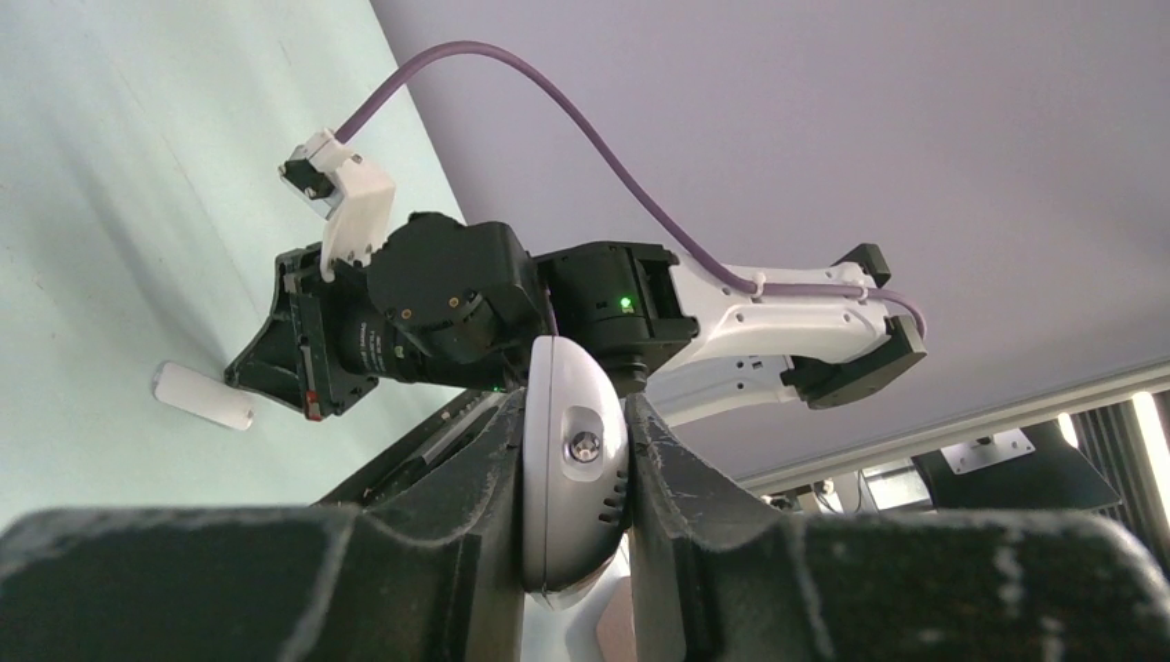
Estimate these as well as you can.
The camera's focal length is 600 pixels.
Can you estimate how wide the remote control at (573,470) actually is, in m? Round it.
It's about 0.02 meters across.
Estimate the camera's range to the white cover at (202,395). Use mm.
About 376 millimeters from the camera.
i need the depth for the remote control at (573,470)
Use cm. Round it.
Estimated at 10 centimeters.
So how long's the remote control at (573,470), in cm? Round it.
Best guess, 4 centimeters.
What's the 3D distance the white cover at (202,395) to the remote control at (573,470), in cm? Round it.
~37 centimeters
